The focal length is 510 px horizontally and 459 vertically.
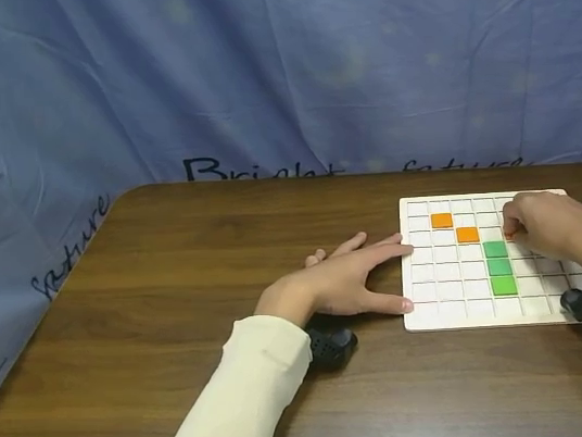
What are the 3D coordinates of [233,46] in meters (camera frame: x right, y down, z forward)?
(-0.061, -0.210, 0.586)

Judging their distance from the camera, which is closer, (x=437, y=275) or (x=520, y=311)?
(x=520, y=311)

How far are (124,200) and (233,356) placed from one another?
0.416 meters

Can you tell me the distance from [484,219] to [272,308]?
30.0cm

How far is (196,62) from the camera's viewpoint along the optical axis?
0.616 metres

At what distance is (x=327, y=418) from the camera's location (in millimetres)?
471

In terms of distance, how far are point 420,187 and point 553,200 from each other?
0.741 feet

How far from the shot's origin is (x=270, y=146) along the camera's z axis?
714 millimetres

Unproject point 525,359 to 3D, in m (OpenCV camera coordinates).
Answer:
(0.225, 0.153, 0.466)

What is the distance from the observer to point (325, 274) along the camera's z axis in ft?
1.674

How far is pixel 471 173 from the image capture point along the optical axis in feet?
2.281

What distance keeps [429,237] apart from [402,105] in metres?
0.186

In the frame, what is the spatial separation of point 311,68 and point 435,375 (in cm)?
39.1

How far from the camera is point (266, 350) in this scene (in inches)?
17.40

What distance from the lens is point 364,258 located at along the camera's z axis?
54.2 centimetres

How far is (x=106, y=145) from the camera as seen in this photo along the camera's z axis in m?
0.727

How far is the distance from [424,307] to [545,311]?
128 mm

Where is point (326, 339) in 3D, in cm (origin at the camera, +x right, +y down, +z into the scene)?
(3.4, 12.8, 49.3)

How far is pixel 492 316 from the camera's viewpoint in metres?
0.509
